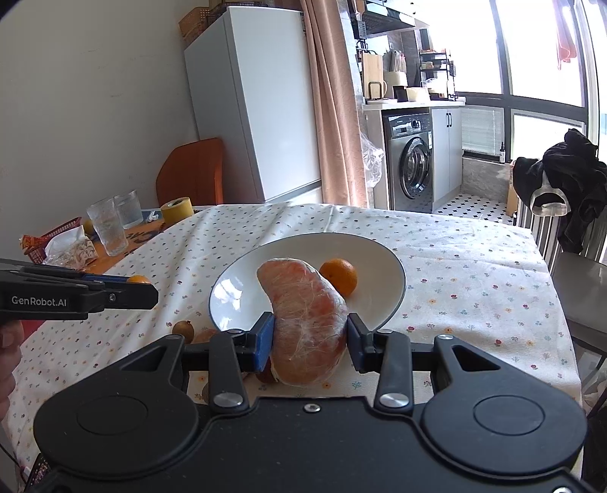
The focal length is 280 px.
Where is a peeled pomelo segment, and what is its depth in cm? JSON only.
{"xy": [310, 312], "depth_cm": 13.6}
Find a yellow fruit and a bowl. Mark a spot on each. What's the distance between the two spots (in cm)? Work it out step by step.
Yellow fruit: at (338, 271), depth ≈ 29.7 cm
Bowl: at (237, 300), depth ≈ 31.1 cm
Gap across the image ≈ 11.8 cm
Depth gap = 31.1 - 29.7 = 1.4 cm
Straight-line distance = √(gap across the image² + depth gap²) = √(11.8² + 1.4²) = 11.9 cm
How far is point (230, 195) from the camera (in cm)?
129.1
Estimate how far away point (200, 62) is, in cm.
105.9
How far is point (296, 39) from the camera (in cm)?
100.1
